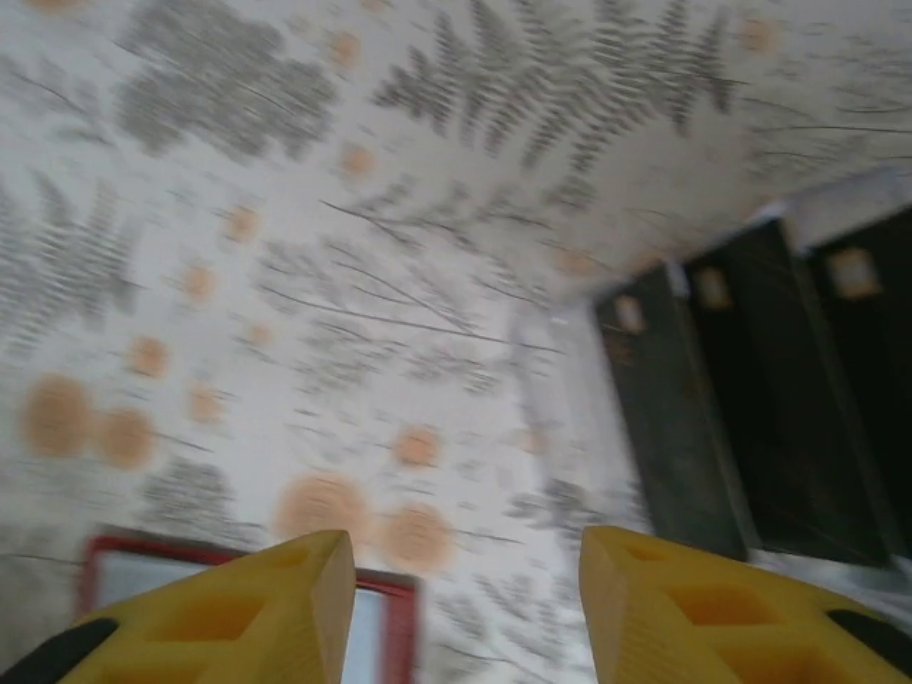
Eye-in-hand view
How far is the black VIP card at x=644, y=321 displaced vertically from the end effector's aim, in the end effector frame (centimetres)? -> Up 0.5 cm.
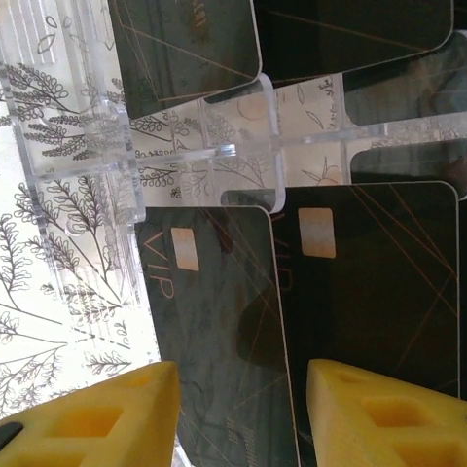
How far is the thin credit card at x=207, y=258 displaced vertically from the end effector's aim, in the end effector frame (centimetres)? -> Up 2.3 cm.
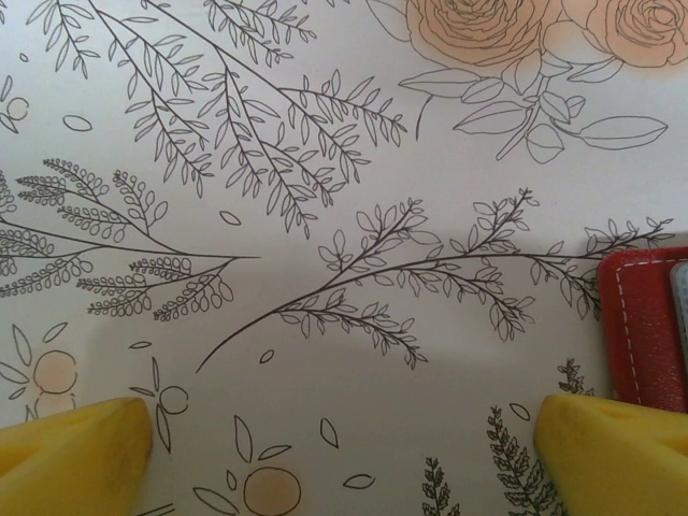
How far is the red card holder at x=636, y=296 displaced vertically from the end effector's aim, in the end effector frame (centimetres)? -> Up 2.6 cm.
